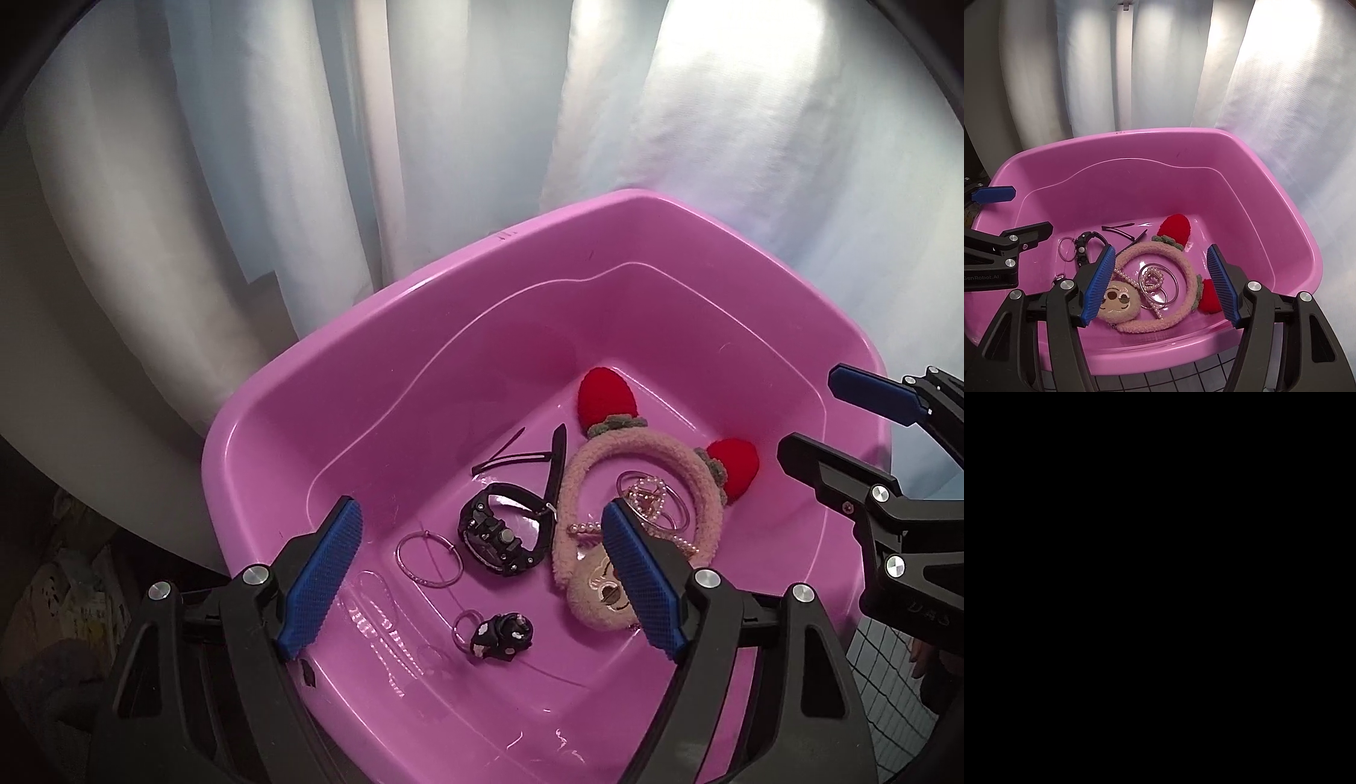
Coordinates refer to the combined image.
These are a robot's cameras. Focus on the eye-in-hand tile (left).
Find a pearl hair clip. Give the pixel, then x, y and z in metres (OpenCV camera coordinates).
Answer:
(648, 501), at (0.139, 0.081, 0.280)

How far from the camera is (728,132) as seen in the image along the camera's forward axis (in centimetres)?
17.0

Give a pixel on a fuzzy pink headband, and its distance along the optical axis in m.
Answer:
[640, 459], 0.322 m

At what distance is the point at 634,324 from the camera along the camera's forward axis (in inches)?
13.47

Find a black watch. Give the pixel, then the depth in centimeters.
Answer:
(501, 538), 23.7 centimeters

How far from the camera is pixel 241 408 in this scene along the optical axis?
5.50 inches

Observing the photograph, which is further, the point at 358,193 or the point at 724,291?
the point at 358,193

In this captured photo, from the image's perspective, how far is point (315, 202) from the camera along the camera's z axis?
235 millimetres

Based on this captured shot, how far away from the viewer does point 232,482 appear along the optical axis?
0.394 feet

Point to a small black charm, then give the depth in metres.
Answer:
[501,630], 0.215 metres

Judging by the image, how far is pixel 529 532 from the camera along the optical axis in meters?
0.273

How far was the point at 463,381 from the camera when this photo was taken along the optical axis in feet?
0.832

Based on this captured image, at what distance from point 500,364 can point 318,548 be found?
0.679 ft

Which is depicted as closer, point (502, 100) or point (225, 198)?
point (225, 198)

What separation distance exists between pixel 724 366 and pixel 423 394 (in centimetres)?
26.8

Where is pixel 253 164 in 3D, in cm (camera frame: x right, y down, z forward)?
(-16.7, -17.4, 18.9)

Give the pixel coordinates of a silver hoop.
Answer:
(430,559)

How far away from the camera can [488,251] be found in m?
0.201

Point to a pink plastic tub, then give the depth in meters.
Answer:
(337, 374), 0.174 meters

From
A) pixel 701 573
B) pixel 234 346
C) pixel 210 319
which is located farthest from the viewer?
pixel 234 346

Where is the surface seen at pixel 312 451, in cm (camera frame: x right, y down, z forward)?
(-9.1, 2.6, 18.4)

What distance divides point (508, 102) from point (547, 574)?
0.451m

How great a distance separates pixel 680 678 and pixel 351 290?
14.41 inches
